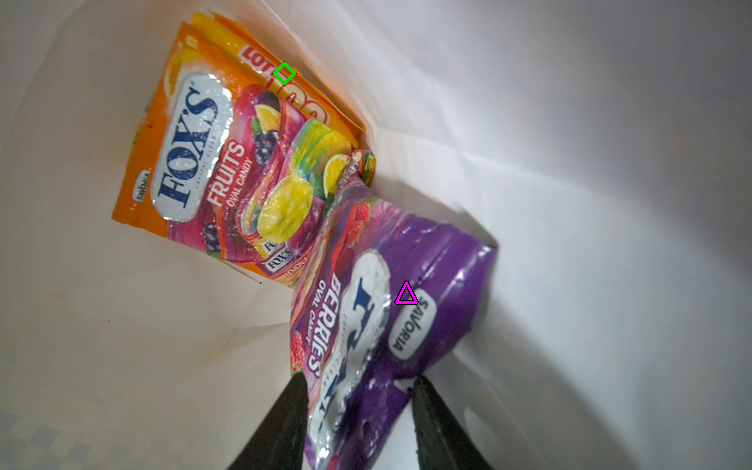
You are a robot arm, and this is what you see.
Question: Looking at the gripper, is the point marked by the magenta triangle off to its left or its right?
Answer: right

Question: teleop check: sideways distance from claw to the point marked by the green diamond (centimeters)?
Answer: left by 4.5 cm

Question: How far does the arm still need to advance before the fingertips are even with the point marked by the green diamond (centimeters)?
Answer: roughly 12.9 cm

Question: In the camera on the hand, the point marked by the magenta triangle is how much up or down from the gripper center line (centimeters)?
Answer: up by 3.7 cm

